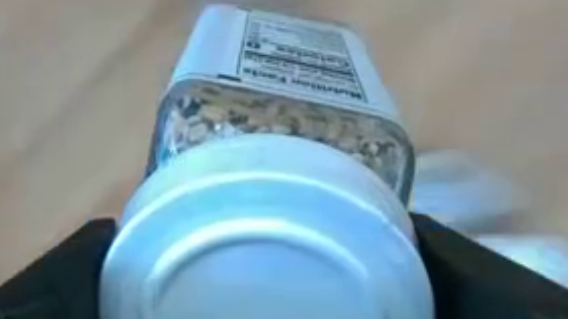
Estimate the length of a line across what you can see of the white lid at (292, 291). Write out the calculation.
True size ~ 4.1 cm
Edges: (102, 291), (429, 291)
Size in pixels = 429 - 102 = 327 px
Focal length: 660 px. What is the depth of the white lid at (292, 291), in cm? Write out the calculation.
Distance = focal length * true size / size in pixels = 660 * 4.1 / 327 = 8.3 cm
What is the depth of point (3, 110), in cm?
30.8
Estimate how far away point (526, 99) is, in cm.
38.0
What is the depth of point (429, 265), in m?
0.088
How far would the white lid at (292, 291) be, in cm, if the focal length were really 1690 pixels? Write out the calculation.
Distance = focal length * true size / size in pixels = 1690 * 4.1 / 327 = 21.2 cm
